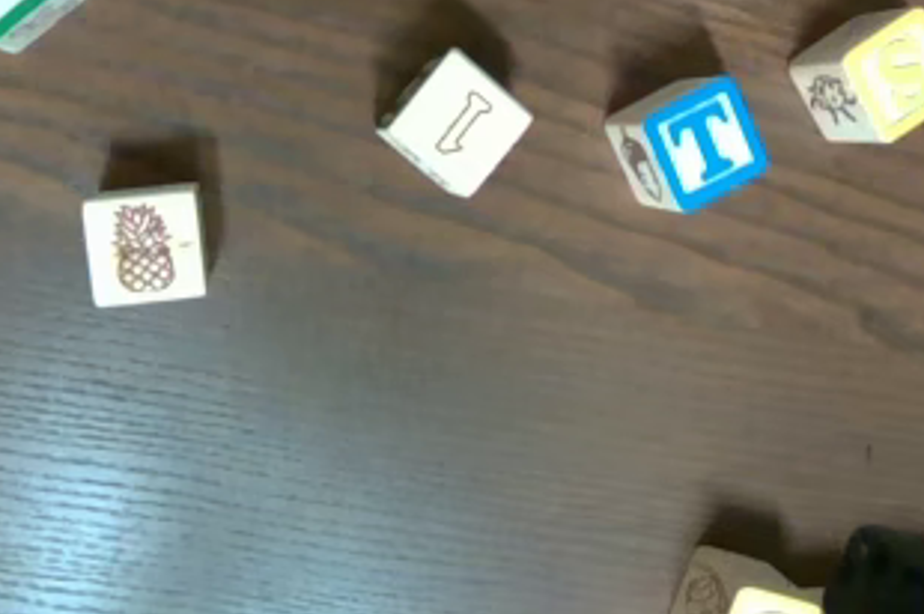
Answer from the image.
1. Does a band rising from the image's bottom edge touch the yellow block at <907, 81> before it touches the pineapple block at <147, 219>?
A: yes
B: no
B
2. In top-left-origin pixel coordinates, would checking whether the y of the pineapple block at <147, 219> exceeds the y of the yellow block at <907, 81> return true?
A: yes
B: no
A
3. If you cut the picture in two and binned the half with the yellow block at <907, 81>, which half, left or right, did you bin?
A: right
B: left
A
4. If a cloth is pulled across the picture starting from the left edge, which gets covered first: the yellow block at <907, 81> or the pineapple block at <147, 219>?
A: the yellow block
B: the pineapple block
B
